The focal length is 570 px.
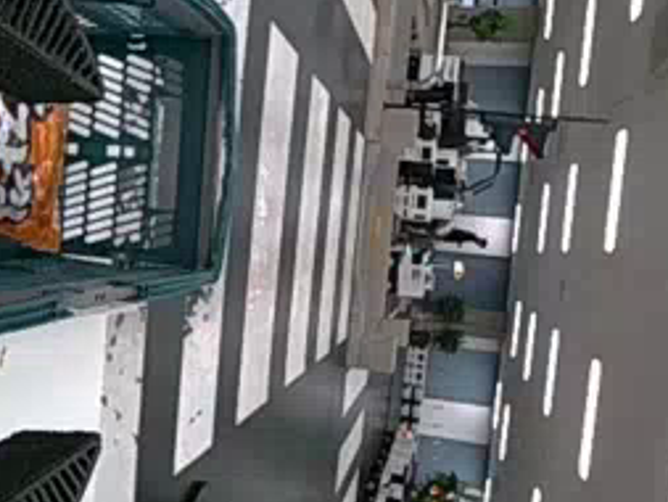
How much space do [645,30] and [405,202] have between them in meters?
4.198

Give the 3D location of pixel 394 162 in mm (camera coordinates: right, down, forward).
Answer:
(826, -1210, 7929)

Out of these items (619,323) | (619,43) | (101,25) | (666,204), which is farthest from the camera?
(619,43)

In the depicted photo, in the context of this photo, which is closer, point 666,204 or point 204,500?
point 204,500

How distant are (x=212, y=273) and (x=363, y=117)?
229.02 inches

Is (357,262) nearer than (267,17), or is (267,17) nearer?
(267,17)

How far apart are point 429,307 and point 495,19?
705.3 centimetres

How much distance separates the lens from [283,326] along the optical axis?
389.1 centimetres

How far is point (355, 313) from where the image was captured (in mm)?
6749

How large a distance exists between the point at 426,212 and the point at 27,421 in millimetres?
9032

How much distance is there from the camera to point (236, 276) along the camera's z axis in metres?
2.946

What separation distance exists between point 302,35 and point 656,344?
11.518ft

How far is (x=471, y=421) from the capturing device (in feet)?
45.880

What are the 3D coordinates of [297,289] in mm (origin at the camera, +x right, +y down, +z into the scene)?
(-271, 281, 4162)

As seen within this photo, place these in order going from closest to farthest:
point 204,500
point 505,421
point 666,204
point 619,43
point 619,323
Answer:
point 204,500, point 666,204, point 619,323, point 619,43, point 505,421

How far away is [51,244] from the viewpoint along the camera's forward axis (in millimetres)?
427

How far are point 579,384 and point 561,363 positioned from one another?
121.0 centimetres

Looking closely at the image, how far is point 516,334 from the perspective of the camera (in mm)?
12168

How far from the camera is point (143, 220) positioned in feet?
1.493

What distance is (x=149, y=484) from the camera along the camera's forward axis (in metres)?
2.242

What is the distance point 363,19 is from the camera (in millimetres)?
5569

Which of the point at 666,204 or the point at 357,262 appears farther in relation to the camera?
the point at 357,262

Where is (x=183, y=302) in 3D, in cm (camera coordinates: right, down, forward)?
(-63.6, 21.9, 239.8)
